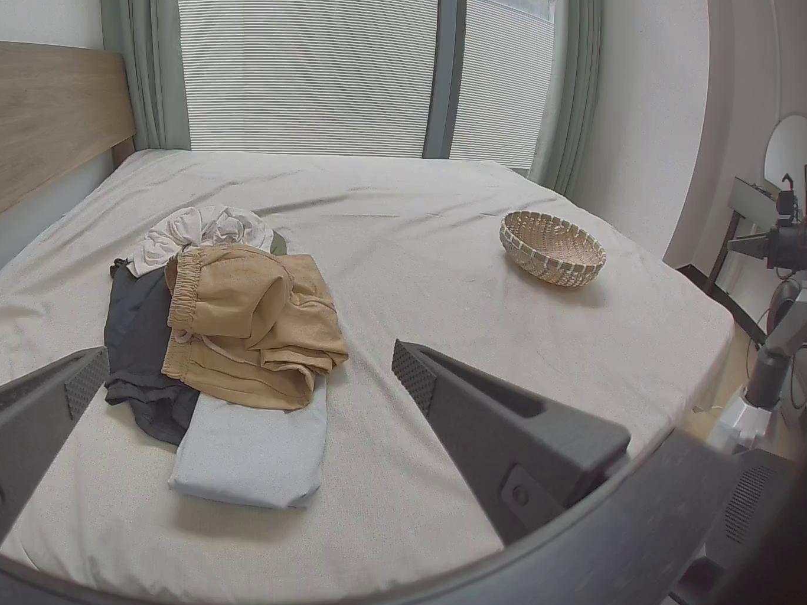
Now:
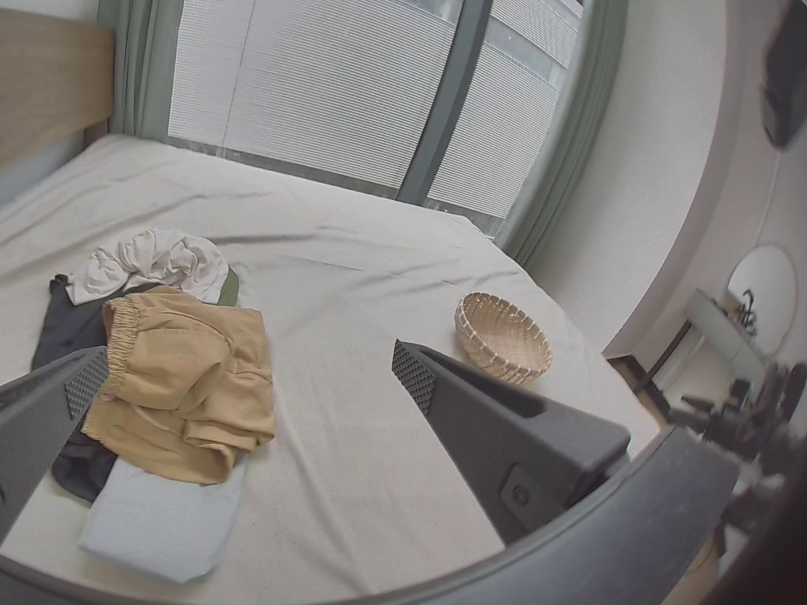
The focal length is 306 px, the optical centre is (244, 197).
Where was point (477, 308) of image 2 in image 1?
[520, 227]
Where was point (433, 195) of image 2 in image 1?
[455, 151]
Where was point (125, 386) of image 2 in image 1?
[198, 314]
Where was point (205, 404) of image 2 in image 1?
[275, 329]
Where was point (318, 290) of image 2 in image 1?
[362, 237]
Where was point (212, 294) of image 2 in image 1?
[262, 249]
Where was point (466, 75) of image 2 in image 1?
[458, 22]
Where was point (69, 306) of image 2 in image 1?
[132, 279]
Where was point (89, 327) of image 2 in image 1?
[153, 291]
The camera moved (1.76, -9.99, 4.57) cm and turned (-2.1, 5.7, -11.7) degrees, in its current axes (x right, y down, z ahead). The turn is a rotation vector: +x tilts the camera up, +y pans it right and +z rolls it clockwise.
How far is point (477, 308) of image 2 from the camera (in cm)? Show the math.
Match in image 1: (520, 227)
Lens distortion: too large to triangulate
Depth by eye ≈ 67.7 cm
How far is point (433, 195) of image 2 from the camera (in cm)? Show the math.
Match in image 1: (455, 151)
Lens distortion: too large to triangulate
Depth by eye ≈ 154.2 cm
